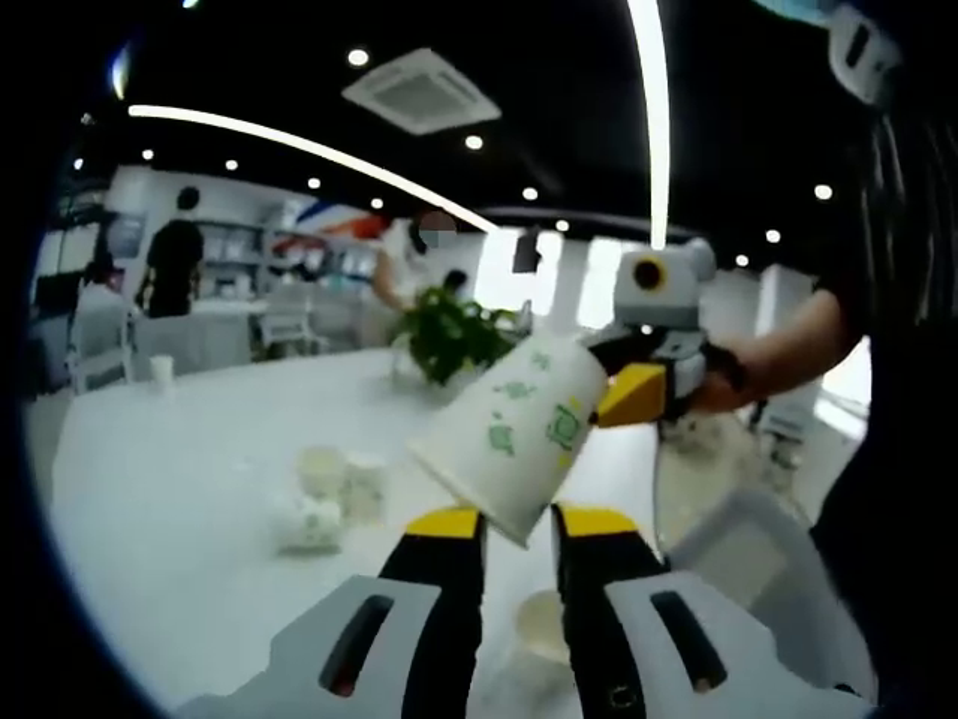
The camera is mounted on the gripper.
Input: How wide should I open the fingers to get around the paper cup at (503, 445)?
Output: ~5.1 centimeters
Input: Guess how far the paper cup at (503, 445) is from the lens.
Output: ~10.9 centimeters
